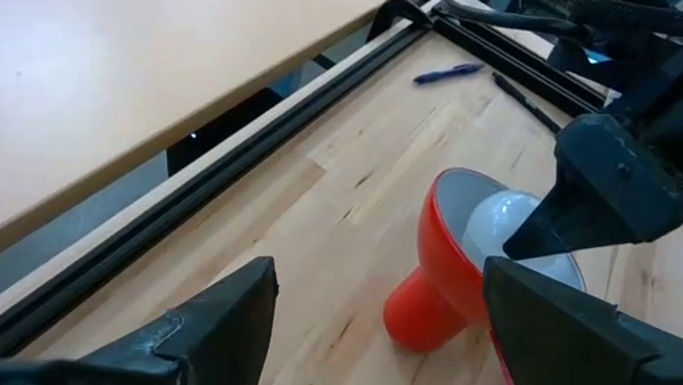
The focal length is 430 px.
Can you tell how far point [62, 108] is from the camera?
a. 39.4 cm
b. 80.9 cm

a

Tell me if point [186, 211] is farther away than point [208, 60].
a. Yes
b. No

b

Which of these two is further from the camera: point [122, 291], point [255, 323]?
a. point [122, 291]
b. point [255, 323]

a

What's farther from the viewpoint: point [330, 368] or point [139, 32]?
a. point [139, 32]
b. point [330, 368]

a

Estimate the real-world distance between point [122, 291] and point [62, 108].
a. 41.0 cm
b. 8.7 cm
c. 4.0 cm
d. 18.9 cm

d

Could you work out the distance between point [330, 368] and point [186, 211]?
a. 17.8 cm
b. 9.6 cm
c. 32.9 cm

a

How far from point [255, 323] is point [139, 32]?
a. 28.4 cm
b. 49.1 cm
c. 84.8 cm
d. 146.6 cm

b

